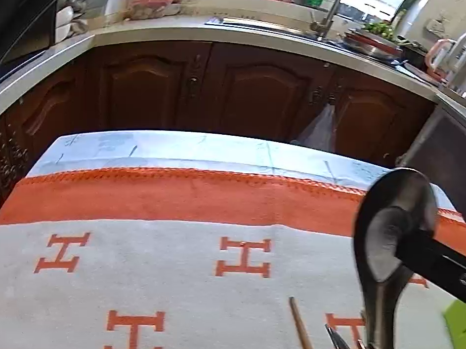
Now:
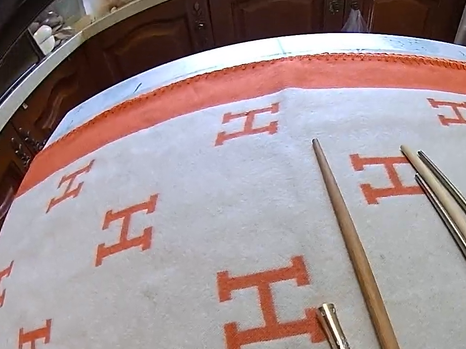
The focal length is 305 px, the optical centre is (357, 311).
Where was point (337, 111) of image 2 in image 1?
[317, 262]
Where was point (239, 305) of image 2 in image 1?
out of view
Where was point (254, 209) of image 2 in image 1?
out of view
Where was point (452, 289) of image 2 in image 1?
out of view
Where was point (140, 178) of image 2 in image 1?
[144, 285]
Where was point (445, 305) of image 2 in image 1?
out of view
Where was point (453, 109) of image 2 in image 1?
hidden
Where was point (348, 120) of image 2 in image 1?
[325, 274]
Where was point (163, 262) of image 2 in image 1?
out of view
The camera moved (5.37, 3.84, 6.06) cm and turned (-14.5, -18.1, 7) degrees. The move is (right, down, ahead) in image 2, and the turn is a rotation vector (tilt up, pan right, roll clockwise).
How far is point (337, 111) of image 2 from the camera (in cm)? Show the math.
Same point in image 1: (317, 262)
Lens distortion: too large to triangulate
Estimated depth ~ 19.5 cm
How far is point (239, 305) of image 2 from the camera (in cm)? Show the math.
Same point in image 1: out of view, so can't triangulate
Estimated depth ~ 13.6 cm
